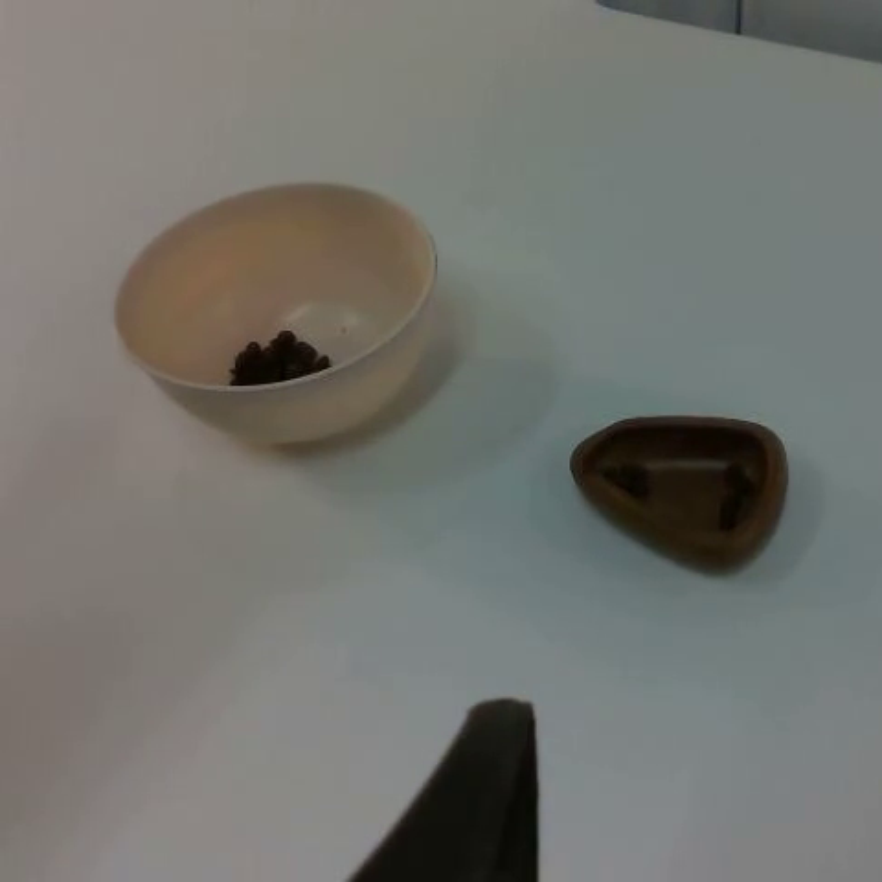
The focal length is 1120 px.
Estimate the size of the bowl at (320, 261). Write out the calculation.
Real size ≈ 14.1 cm
Edges: (116, 314), (429, 314)
Size in the image = 429 − 116 = 313 px
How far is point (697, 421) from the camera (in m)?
0.502
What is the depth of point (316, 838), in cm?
41.1
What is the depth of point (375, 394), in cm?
50.6
